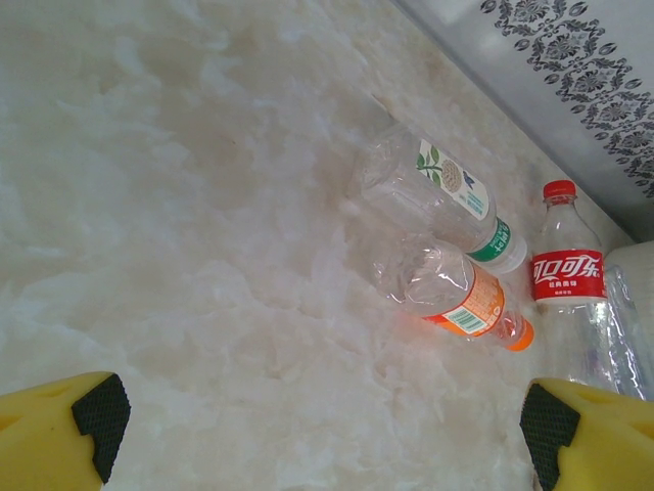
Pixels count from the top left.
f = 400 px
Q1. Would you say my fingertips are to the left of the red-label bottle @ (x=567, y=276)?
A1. Yes

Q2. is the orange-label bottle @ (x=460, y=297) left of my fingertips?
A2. No

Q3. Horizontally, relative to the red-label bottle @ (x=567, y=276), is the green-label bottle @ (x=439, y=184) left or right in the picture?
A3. Left

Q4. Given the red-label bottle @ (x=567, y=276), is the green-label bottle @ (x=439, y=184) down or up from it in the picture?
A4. Up

